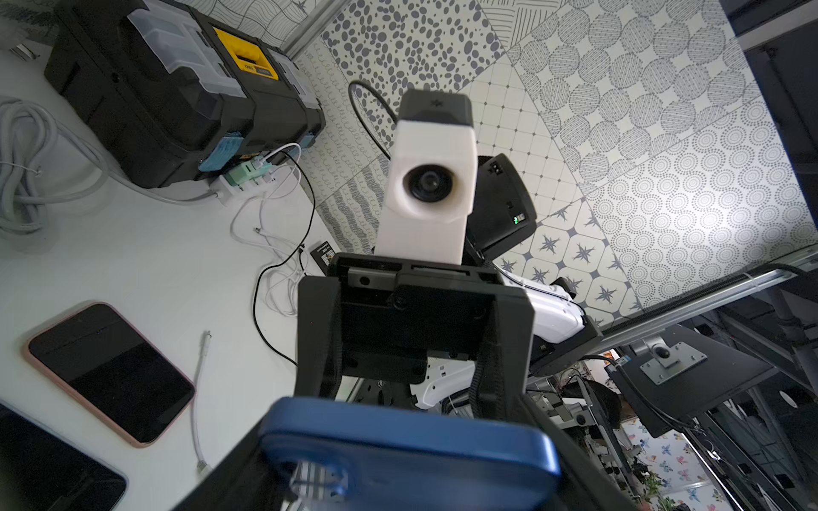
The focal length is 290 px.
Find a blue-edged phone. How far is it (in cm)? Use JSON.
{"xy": [379, 458], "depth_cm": 6.3}
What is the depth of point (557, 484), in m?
0.063
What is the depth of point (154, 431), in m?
0.310
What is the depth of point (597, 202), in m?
0.679
